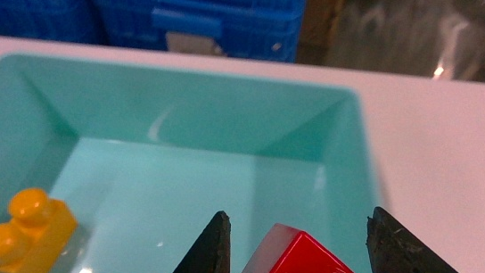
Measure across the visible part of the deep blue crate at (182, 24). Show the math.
True size: about 30.5 cm
Opposite edges: (100, 13), (297, 41)
Size in pixels = sqrt((297 - 100)^2 + (41 - 13)^2) = 199 px
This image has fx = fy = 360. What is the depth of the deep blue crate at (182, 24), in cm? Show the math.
Depth = focal length * true size / size in pixels = 360 * 30.5 / 199 = 55.2 cm
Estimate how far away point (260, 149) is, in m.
0.37
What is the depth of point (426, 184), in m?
0.39
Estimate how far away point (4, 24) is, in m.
0.53
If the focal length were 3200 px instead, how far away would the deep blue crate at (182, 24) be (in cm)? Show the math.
Depth = focal length * true size / size in pixels = 3200 * 30.5 / 199 = 490.5 cm
